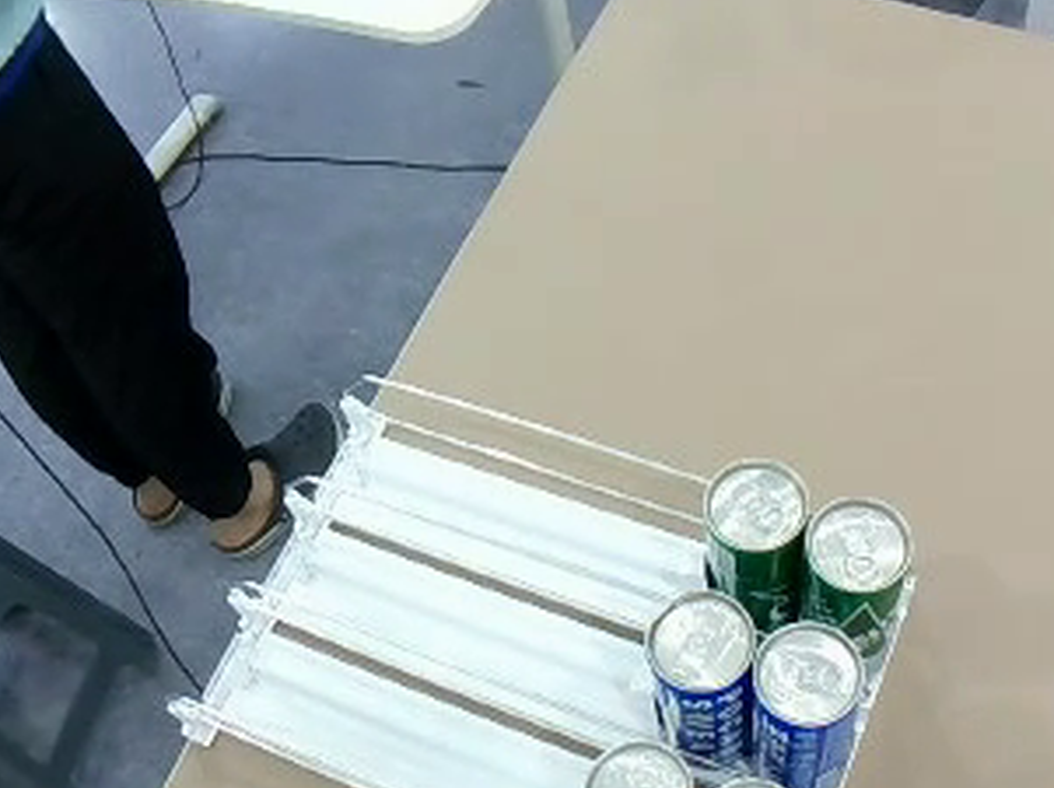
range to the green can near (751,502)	61.4 centimeters
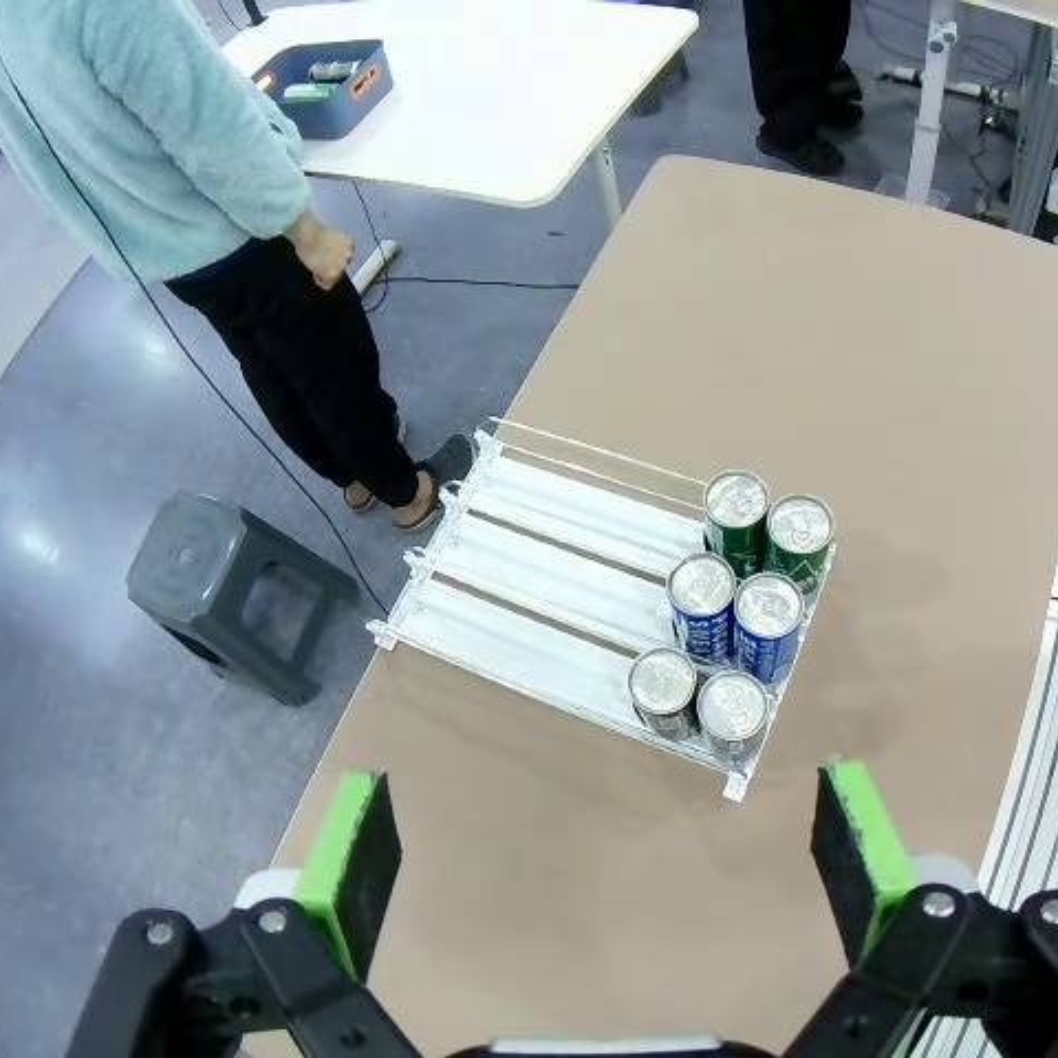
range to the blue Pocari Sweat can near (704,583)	58.5 centimeters
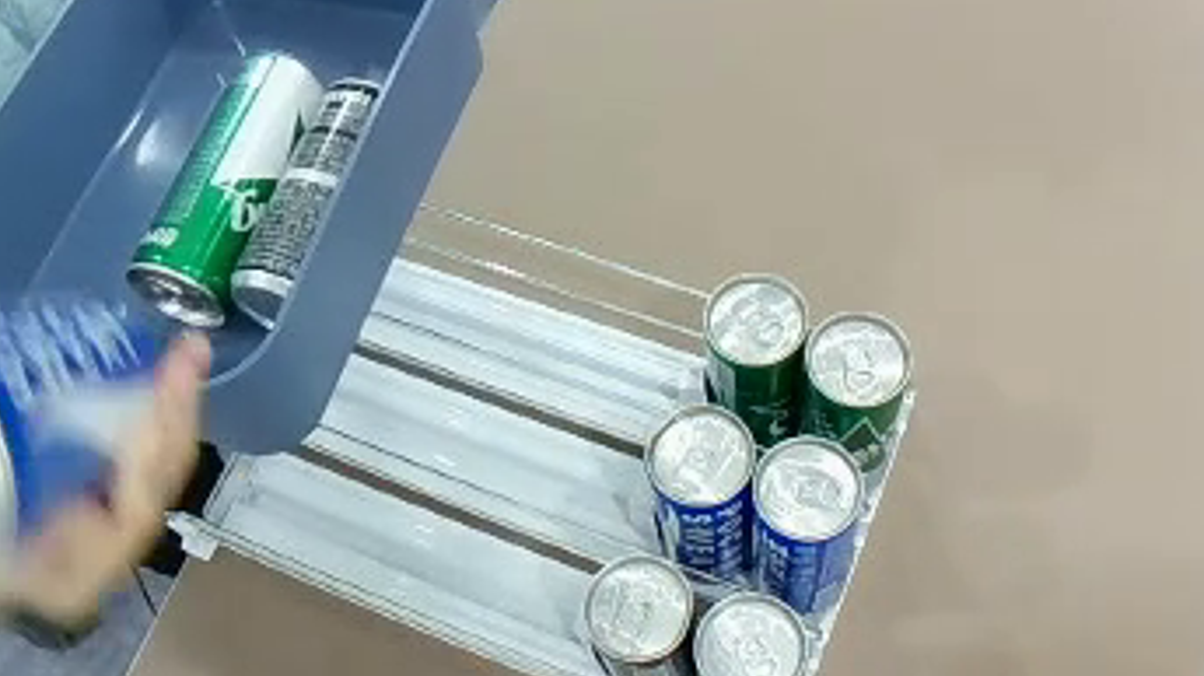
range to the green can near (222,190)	56.3 centimeters
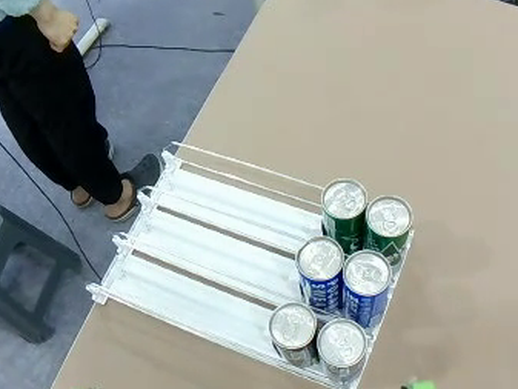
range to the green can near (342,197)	61.4 centimeters
